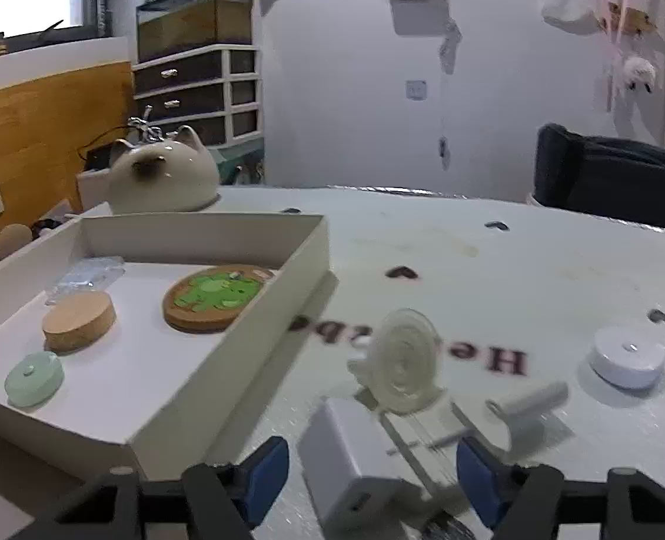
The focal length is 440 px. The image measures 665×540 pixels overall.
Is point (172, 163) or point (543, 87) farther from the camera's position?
point (543, 87)

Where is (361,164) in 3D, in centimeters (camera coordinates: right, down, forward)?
(8.0, -30.9, 125.4)

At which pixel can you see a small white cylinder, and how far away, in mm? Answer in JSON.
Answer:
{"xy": [529, 402], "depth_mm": 195}

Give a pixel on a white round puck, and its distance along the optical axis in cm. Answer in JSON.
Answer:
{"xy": [629, 357], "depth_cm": 22.8}

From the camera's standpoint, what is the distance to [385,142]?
1.202 meters

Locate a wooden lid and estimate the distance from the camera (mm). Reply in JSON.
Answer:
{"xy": [79, 321], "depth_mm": 307}

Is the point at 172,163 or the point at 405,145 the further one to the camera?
the point at 405,145

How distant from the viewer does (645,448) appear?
179 mm

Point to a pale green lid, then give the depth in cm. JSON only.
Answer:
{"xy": [35, 380], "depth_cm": 24.8}

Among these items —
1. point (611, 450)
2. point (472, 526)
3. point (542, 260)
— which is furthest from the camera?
point (542, 260)

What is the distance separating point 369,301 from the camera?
34.4 cm

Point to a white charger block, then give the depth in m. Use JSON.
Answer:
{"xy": [352, 463], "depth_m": 0.155}

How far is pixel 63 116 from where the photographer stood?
45.98 inches

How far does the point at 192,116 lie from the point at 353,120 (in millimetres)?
451

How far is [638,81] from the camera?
0.808 m

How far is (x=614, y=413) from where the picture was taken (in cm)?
20.7

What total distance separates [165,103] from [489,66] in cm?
88.3

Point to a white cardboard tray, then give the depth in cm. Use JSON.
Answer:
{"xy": [226, 375], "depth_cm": 22.3}

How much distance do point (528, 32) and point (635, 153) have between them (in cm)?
52.9

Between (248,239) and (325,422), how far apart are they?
0.258 meters

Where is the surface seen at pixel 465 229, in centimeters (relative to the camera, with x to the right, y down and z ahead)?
(14.6, -4.7, 47.4)

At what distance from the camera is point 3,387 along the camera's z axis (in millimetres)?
262

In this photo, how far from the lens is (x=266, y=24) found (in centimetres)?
117.2
